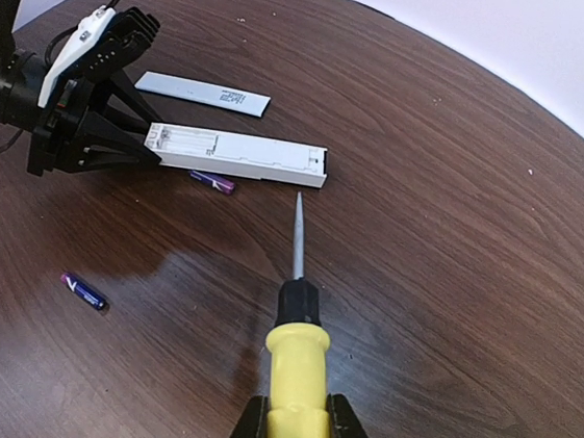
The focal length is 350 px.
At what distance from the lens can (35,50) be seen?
1.263ft

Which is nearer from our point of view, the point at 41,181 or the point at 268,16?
the point at 41,181

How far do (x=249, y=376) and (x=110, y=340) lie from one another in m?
0.104

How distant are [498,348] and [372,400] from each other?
0.116 metres

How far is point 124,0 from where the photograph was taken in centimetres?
45.3

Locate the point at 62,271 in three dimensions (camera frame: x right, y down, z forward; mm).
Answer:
(-185, 42, 243)

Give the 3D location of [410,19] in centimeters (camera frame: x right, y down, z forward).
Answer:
(18.4, -31.1, 46.9)

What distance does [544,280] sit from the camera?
0.274 metres

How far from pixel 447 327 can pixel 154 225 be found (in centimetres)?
24.5

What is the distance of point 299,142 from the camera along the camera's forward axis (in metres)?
0.323

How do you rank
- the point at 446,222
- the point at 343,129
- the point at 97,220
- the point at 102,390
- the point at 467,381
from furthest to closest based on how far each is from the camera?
the point at 343,129
the point at 446,222
the point at 97,220
the point at 467,381
the point at 102,390

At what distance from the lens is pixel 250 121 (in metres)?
0.332

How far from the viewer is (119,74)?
23.7 cm

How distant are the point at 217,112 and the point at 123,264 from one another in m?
0.173

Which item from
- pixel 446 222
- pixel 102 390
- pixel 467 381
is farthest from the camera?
pixel 446 222

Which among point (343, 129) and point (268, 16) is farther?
point (268, 16)

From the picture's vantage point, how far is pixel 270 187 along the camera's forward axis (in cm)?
29.6

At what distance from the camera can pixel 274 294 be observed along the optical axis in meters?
0.252

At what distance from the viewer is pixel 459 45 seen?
0.448m

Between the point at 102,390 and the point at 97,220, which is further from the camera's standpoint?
the point at 97,220

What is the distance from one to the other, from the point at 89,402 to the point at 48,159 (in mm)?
175

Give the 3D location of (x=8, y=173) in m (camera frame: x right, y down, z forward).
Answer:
(-0.293, -0.048, 0.282)

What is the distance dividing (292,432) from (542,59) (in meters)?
0.551
